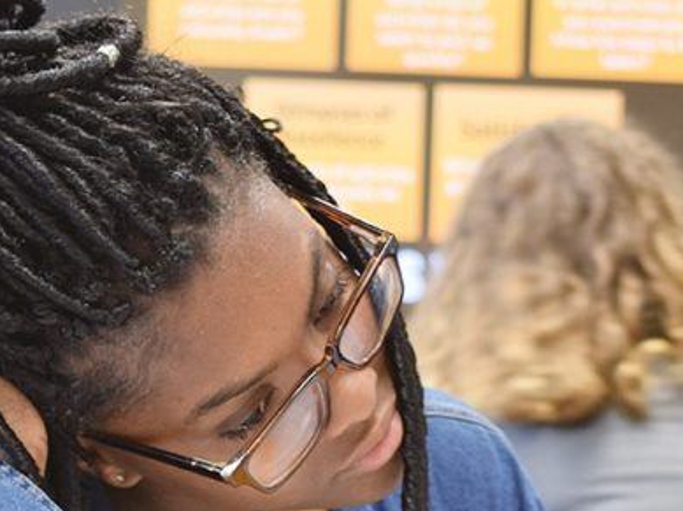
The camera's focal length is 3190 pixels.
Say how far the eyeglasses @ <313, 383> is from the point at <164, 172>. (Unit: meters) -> 0.13
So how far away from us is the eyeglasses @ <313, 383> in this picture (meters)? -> 1.52
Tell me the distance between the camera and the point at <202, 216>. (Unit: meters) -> 1.50
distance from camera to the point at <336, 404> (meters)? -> 1.53
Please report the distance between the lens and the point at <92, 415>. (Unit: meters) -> 1.54
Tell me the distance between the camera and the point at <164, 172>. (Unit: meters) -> 1.48
